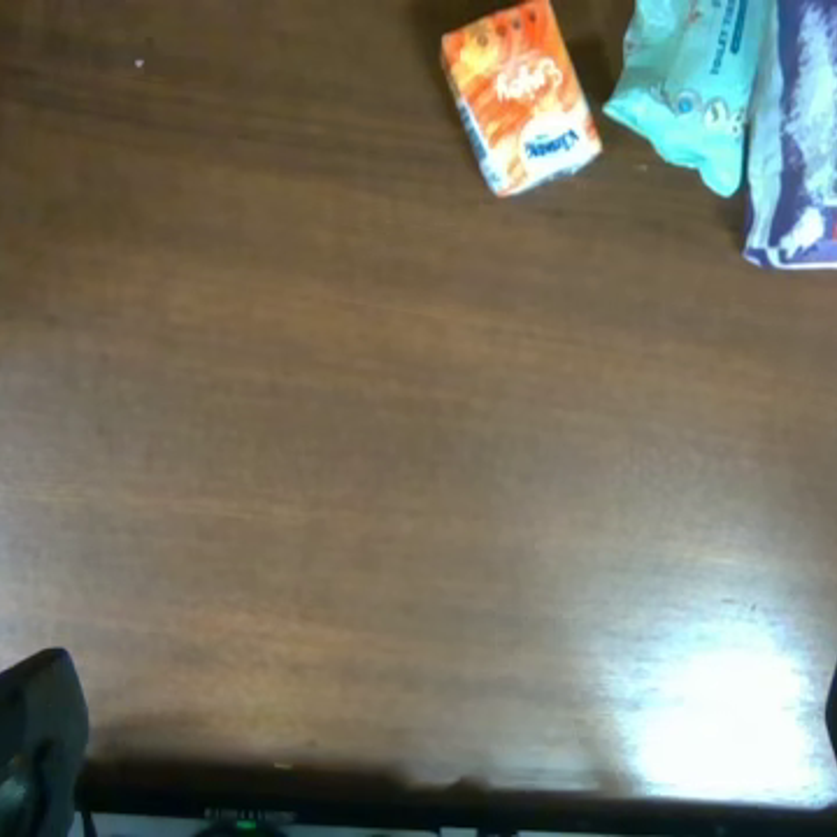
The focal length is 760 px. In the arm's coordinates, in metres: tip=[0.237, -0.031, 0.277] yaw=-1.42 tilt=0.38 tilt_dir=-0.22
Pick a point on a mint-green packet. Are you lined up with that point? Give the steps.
Mint-green packet: at (680, 103)
Where the gripper would land: (375, 429)
Gap right in the image ≈ 0.134 m
Gap up in the image ≈ 0.153 m
Image right, in the arm's axes = (cos(yaw), sin(yaw)) = (cos(-1.42), sin(-1.42)) = (0.150, -0.989)
Image up, in the arm's axes = (-sin(yaw), cos(yaw)) = (0.989, 0.150)
Move = gap right * image right + gap up * image up = 0.134 * (0.150, -0.989) + 0.153 * (0.989, 0.150) = (0.171, -0.110) m
Goal = tip + move = (0.237, -0.031) + (0.171, -0.110) = (0.408, -0.141) m
Distance to move = sqrt(0.171^2 + (-0.110)^2) = 0.203 m
Lined up (within 0.02 m)? 0.203 >= 0.02, so no
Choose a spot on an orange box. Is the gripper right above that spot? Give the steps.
Orange box: at (503, 56)
Where the gripper would land: (375, 429)
Gap right in the image ≈ 0.056 m
Gap up in the image ≈ 0.173 m
Image right, in the arm's axes = (cos(yaw), sin(yaw)) = (cos(-1.42), sin(-1.42)) = (0.150, -0.989)
Image up, in the arm's axes = (-sin(yaw), cos(yaw)) = (0.989, 0.150)
Move = gap right * image right + gap up * image up = 0.056 * (0.150, -0.989) + 0.173 * (0.989, 0.150) = (0.179, -0.029) m
Goal = tip + move = (0.237, -0.031) + (0.179, -0.029) = (0.416, -0.060) m
Distance to move = sqrt(0.179^2 + (-0.029)^2) = 0.181 m
Lined up (within 0.02 m)? 0.181 >= 0.02, so no
